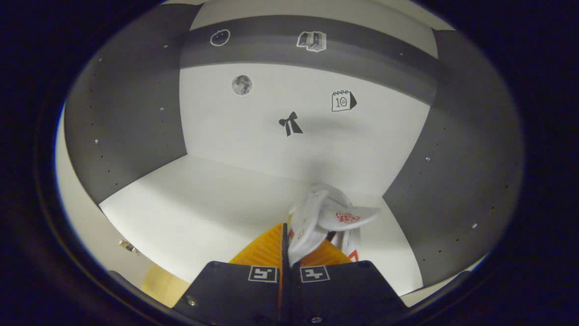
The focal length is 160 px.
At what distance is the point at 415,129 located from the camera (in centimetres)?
20.6

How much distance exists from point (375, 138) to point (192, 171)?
1.169 ft

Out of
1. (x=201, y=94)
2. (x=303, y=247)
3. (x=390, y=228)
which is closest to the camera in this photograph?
(x=303, y=247)

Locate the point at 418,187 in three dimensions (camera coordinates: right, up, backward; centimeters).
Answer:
(21.2, -4.5, -19.0)

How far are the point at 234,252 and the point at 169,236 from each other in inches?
3.48

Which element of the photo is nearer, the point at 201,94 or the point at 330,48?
the point at 330,48

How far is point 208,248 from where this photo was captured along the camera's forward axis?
0.135 m

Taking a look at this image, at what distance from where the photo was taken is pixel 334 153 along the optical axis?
0.273 meters

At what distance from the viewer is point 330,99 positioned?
0.220m

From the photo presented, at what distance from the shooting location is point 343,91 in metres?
0.207

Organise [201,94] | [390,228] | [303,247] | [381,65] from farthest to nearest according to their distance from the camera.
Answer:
[201,94], [390,228], [381,65], [303,247]

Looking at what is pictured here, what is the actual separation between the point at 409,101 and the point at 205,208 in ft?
1.231

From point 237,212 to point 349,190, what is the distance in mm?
229

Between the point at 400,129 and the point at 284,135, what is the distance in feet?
0.681

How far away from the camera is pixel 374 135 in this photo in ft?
0.775

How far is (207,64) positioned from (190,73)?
49 millimetres

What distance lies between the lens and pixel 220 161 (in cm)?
33.9

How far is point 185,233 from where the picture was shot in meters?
0.143

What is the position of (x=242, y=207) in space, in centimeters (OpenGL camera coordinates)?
(-7.0, -7.5, -21.7)

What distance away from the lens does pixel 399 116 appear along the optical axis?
20.4 cm

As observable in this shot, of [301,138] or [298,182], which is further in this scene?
[298,182]

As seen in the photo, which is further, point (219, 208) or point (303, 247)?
point (219, 208)

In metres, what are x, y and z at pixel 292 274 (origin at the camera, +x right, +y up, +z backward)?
(0.002, -0.072, -0.068)
